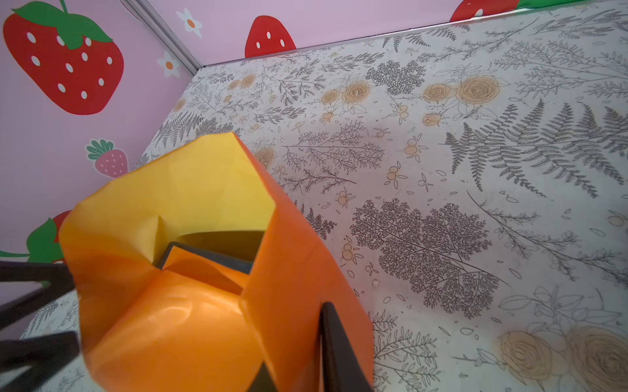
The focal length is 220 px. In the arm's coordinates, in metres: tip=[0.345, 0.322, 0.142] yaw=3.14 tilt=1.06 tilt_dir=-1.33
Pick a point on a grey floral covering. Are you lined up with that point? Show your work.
Grey floral covering: pixel (441, 143)
Spot straight below the gripper: (311, 317)
Gap right in the image: about 0.104 m
Gap up in the image: about 0.166 m
Image right, in the arm's axes = (cos(yaw), sin(yaw)) = (cos(3.14), sin(3.14)) = (-1.000, 0.002)
Image up, in the arm's axes = (-sin(yaw), cos(yaw)) = (-0.002, -1.000)
Move = gap right * image right + gap up * image up = 0.104 * (-1.000, 0.002) + 0.166 * (-0.002, -1.000) = (-0.104, -0.166) m
Goal = tip + move = (0.345, 0.322) + (-0.104, -0.166) = (0.241, 0.156) m
Distance to move = sqrt((-0.104)^2 + (-0.166)^2) = 0.196 m
Lined up (within 0.02 m)? 0.196 >= 0.02, so no
